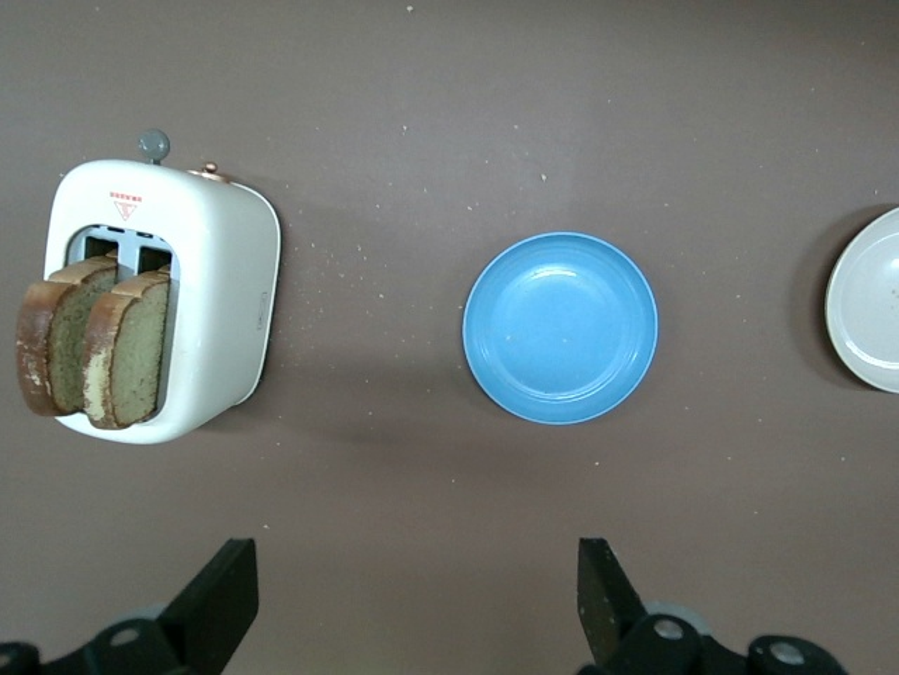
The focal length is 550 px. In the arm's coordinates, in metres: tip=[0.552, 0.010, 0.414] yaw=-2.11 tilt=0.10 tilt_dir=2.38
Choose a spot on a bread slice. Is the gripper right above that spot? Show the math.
Bread slice: pixel (54, 312)
Where the gripper would land: (453, 326)
Gap right in the image ≈ -0.253 m
Gap up in the image ≈ 0.051 m
Image right, in the arm's axes = (cos(yaw), sin(yaw)) = (cos(-2.11), sin(-2.11)) = (-0.513, -0.858)
Image up, in the arm's axes = (-sin(yaw), cos(yaw)) = (0.858, -0.513)
Move = gap right × image right + gap up × image up = -0.253 × (-0.513, -0.858) + 0.051 × (0.858, -0.513) = (0.174, 0.191) m
Goal = tip + move = (0.552, 0.010) + (0.174, 0.191) = (0.726, 0.201) m
Distance to move = √(0.174² + 0.191²) = 0.258 m
Lined up (within 0.02 m)? 0.258 ≥ 0.02, so no
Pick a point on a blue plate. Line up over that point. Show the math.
Blue plate: pixel (559, 324)
Where the gripper would land: (453, 326)
Gap right in the image ≈ 0.111 m
Gap up in the image ≈ 0.001 m
Image right, in the arm's axes = (cos(yaw), sin(yaw)) = (cos(-2.11), sin(-2.11)) = (-0.513, -0.858)
Image up, in the arm's axes = (-sin(yaw), cos(yaw)) = (0.858, -0.513)
Move = gap right × image right + gap up × image up = 0.111 × (-0.513, -0.858) + 0.001 × (0.858, -0.513) = (-0.056, -0.096) m
Goal = tip + move = (0.552, 0.010) + (-0.056, -0.096) = (0.496, -0.086) m
Distance to move = √((-0.056)² + (-0.096)²) = 0.111 m
Lined up before the move (within 0.02 m)? 0.111 ≥ 0.02, so no
